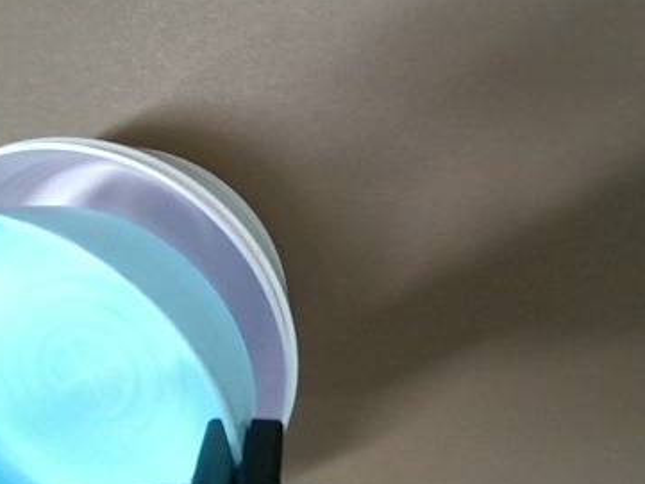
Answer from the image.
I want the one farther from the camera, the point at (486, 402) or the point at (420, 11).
the point at (486, 402)
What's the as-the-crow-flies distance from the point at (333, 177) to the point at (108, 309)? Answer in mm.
77 mm
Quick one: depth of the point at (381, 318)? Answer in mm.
221 mm
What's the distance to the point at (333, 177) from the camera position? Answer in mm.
211 mm
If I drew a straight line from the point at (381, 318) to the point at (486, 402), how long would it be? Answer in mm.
43 mm
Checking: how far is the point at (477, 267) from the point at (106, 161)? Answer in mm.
118 mm
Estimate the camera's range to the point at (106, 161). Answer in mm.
209 mm
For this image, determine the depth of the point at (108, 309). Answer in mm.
184 mm
